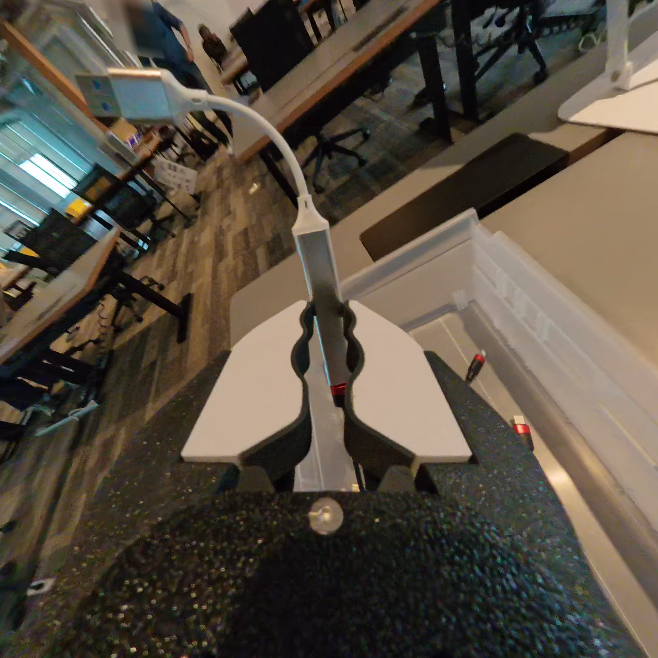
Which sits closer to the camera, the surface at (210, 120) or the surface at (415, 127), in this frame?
The surface at (415, 127).
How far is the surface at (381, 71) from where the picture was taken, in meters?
About 1.26 metres.
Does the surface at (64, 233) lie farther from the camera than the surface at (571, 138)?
Yep.
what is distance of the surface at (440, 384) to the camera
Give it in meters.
About 0.08 metres.
